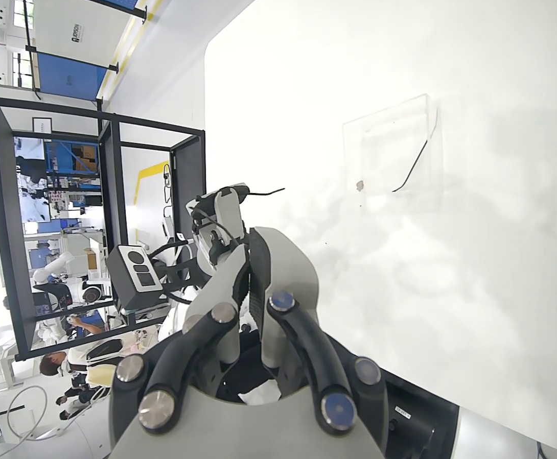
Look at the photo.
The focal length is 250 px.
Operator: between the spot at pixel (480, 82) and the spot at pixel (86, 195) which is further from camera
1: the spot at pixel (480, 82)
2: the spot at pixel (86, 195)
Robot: 2
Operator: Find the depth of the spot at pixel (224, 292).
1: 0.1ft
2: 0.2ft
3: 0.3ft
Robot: 3
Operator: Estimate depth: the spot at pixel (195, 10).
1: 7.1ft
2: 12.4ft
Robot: 1
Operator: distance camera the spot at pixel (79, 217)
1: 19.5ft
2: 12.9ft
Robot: 2
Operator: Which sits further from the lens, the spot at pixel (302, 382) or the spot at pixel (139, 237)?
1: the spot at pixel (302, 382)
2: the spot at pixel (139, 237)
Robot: 2
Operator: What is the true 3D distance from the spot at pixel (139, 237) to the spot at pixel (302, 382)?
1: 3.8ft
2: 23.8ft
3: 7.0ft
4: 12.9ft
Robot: 4
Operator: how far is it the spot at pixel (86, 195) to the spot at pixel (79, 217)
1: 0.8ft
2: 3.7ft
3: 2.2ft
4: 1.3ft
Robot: 4
